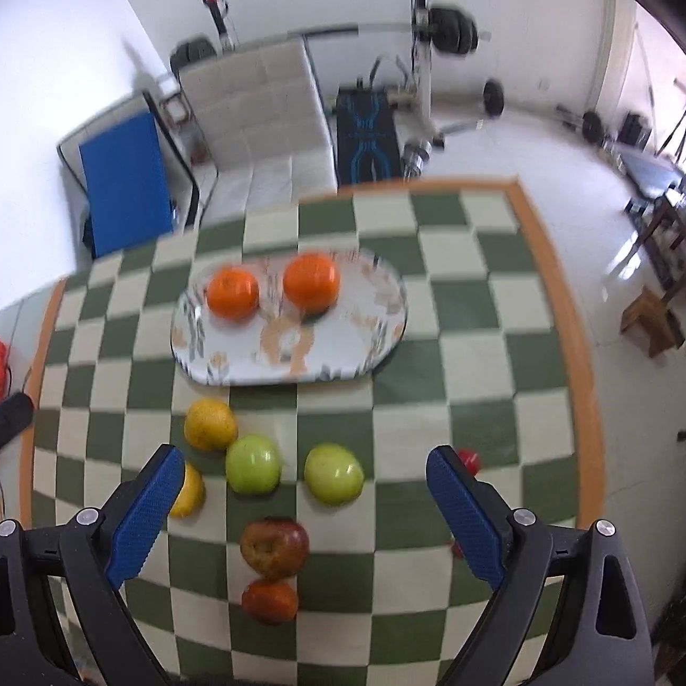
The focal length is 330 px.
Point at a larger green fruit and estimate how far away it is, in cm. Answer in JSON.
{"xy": [334, 477], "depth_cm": 27.5}
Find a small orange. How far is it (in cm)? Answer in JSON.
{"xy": [311, 277], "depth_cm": 33.2}
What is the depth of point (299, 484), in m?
0.321
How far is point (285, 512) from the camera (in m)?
0.314
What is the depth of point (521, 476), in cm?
27.0
